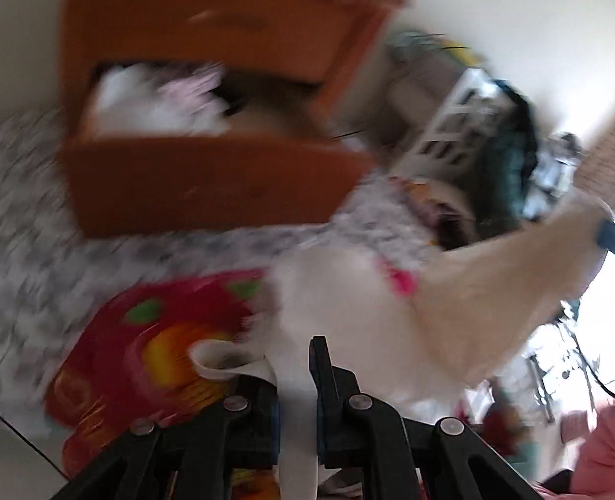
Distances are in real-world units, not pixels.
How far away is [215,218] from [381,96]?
0.85 meters

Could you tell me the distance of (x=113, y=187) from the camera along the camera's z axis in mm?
259

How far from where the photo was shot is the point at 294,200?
1.356 feet

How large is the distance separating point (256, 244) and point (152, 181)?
28.7cm

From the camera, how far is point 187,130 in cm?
35.0

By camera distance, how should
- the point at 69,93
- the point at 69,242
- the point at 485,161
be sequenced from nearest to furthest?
the point at 69,93 → the point at 69,242 → the point at 485,161

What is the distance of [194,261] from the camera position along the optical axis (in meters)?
0.48

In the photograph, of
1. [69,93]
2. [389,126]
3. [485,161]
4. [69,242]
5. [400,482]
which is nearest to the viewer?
[400,482]

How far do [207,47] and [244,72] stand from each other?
17.3 cm

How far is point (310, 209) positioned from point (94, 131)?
321 mm

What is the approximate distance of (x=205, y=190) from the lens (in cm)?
32.6

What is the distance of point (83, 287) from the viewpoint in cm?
36.6

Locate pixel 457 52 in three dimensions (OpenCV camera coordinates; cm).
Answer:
(43.6, -57.2, 64.0)

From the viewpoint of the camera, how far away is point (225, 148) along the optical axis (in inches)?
11.26

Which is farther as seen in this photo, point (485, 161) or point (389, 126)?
point (389, 126)

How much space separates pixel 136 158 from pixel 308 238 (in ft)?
1.35

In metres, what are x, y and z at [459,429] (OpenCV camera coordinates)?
(0.043, 0.048, 0.063)

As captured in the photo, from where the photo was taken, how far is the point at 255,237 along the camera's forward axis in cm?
55.9

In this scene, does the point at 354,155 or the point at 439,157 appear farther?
the point at 439,157

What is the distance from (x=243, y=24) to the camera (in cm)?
32.3

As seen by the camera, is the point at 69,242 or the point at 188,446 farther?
the point at 69,242

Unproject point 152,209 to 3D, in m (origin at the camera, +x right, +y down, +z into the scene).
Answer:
(-0.180, -0.049, 0.315)

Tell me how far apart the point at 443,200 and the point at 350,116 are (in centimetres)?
43.3
